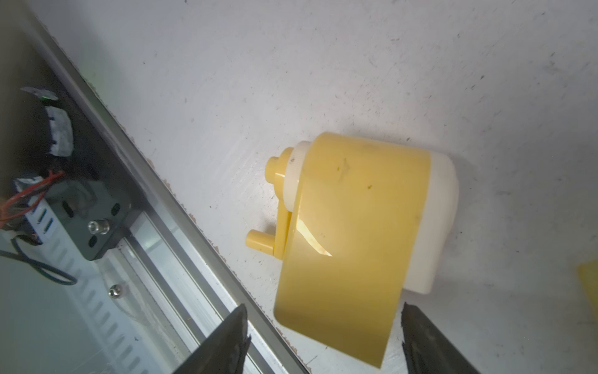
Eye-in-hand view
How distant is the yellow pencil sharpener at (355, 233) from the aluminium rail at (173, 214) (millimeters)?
142 mm
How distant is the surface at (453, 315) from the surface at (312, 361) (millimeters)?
91 mm
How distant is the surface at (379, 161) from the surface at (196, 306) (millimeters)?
161 mm
